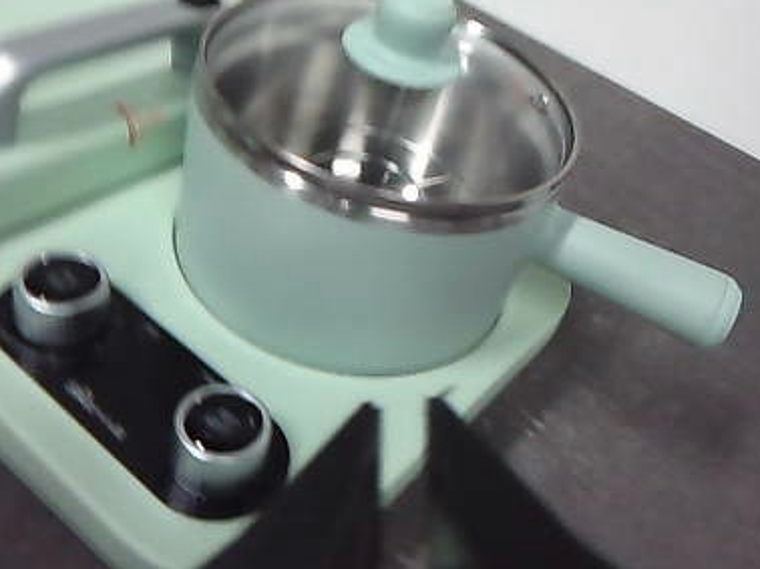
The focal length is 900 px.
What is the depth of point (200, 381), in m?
0.338
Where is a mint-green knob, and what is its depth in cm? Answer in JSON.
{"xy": [399, 45], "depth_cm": 34.0}
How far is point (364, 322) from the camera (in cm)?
34.3
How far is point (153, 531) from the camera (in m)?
0.291
